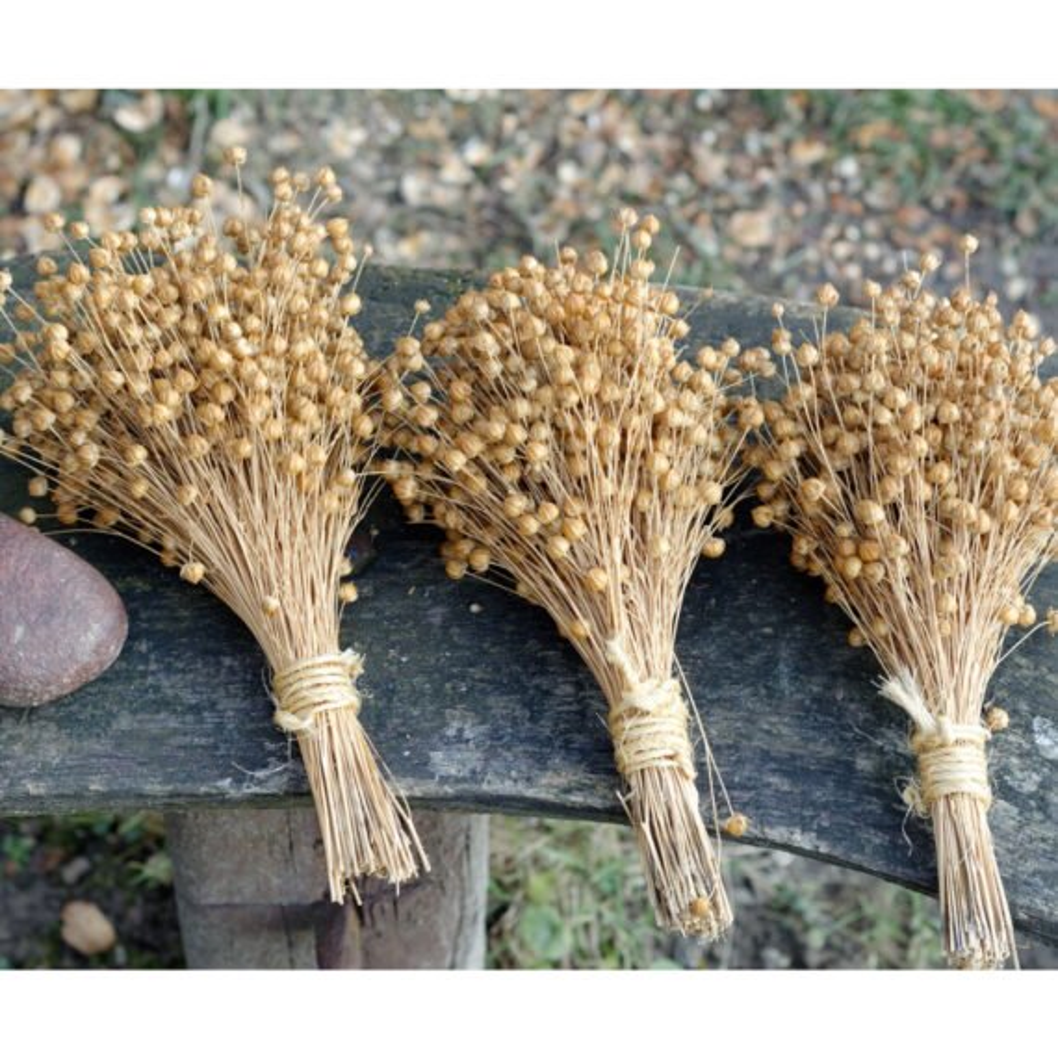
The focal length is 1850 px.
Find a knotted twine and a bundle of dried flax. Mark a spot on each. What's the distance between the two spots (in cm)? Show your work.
Knotted twine: pixel (940, 750), depth ≈ 58.3 cm
Bundle of dried flax: pixel (591, 502), depth ≈ 59.2 cm
Offset in the image plane ≈ 13.5 cm
Depth offset = 59.2 − 58.3 = 0.9 cm
Total distance = √(offset in the image plane² + depth offset²) = √(13.5² + 0.9²) = 13.5 cm
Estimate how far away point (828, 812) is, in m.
0.60
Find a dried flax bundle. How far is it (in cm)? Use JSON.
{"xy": [928, 537], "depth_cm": 59.8}
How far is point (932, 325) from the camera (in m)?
0.61
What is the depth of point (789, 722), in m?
0.61
